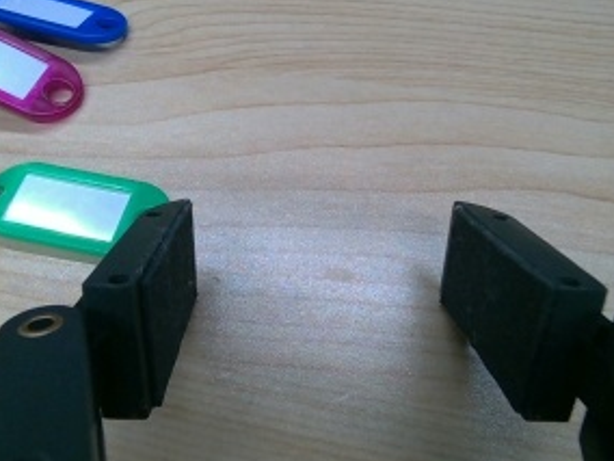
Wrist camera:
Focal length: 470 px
nearer to lens (point column 83, row 314 / point column 42, row 232): point column 83, row 314
point column 42, row 232 to point column 604, row 258 straight line: 13.7 cm
point column 604, row 258 z-depth: 12.0 cm
measured depth of point column 366, row 48: 14.7 cm
depth of point column 295, row 87: 13.9 cm
straight-line distance point column 295, row 87 to point column 556, row 42: 8.7 cm
